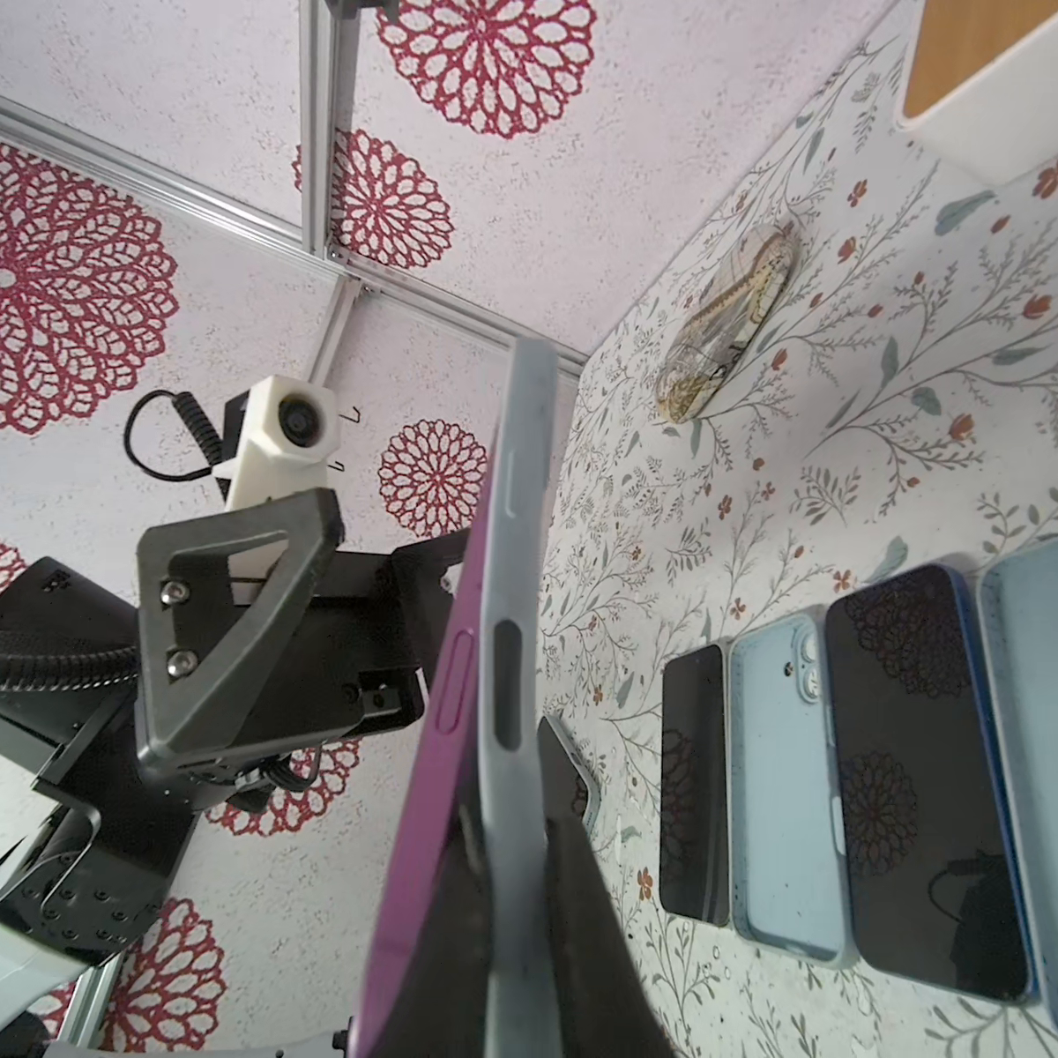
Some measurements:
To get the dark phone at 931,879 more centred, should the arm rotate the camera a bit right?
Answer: yes
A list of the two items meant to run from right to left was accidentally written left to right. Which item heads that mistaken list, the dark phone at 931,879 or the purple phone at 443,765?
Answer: the purple phone
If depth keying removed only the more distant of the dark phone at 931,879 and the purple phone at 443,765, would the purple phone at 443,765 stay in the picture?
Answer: yes
